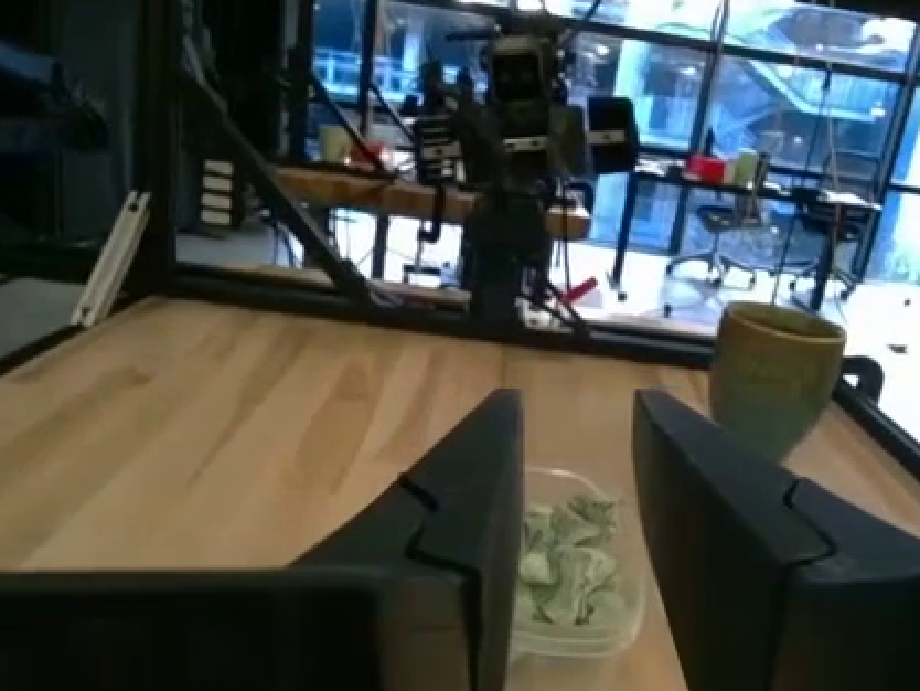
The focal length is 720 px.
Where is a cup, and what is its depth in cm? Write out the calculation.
Pixel: (777, 365)
Edges: (713, 368), (831, 397)
Apparent size = √((831 − 713)² + (397 − 368)²) = 122 px
Actual size ≈ 9.2 cm
Distance = focal length × actual size / apparent size = 720 × 9.2 / 122 = 54.3 cm
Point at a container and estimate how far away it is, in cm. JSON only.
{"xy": [561, 654], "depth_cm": 29.9}
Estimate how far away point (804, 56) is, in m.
4.355
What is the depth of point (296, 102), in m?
2.275
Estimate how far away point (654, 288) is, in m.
4.146
